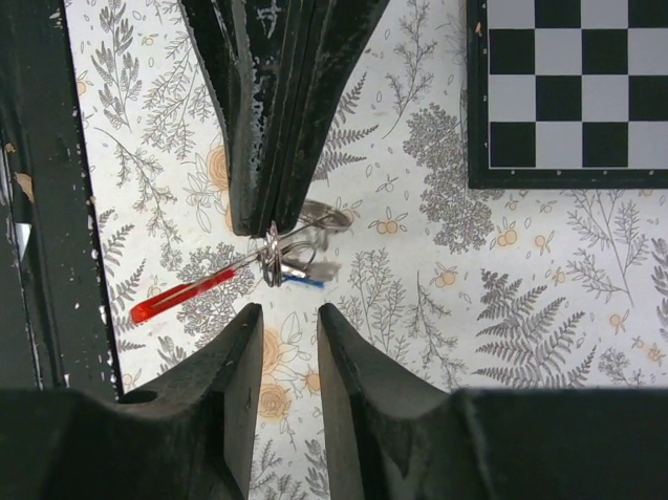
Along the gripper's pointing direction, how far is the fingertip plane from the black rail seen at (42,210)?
Still 176 mm.

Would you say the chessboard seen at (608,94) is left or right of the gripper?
Right, judging by the image.

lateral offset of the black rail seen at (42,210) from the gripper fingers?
It comes to 197 mm left.

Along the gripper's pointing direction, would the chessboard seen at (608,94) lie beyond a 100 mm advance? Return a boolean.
true

